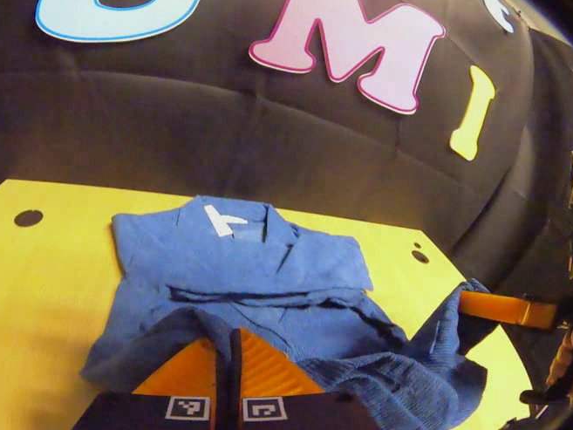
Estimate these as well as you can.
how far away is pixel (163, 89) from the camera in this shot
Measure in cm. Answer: 38.8
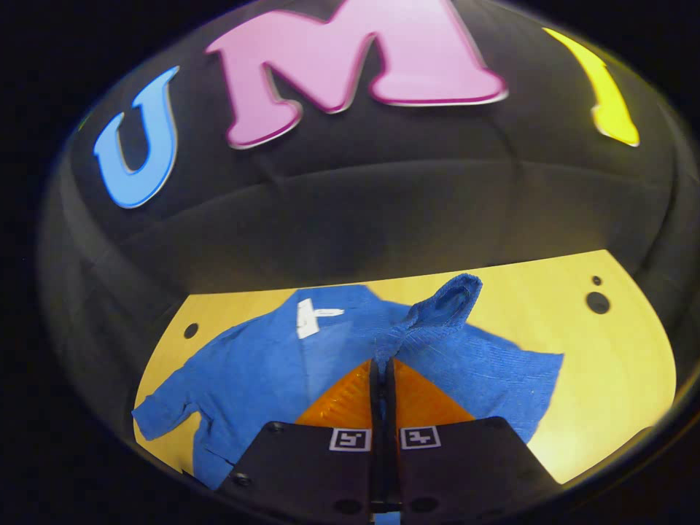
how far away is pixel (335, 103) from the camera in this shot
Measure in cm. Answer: 21.4
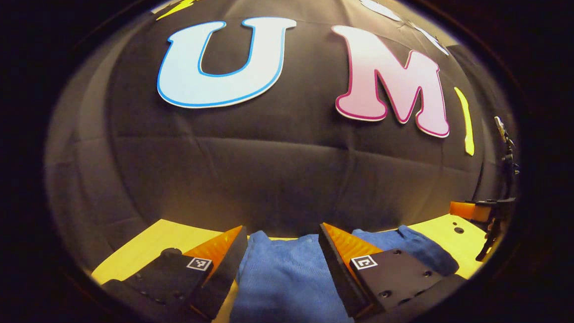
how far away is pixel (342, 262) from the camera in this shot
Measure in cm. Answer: 7.8
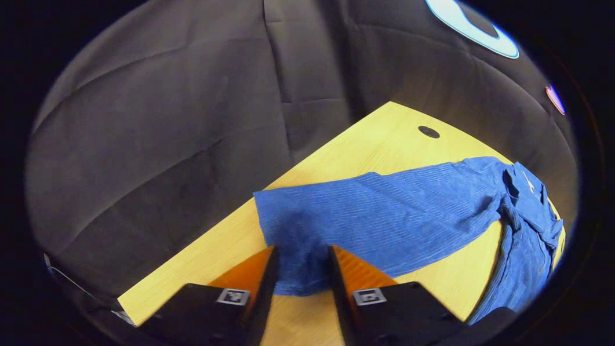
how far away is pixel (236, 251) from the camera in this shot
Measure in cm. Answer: 15.3
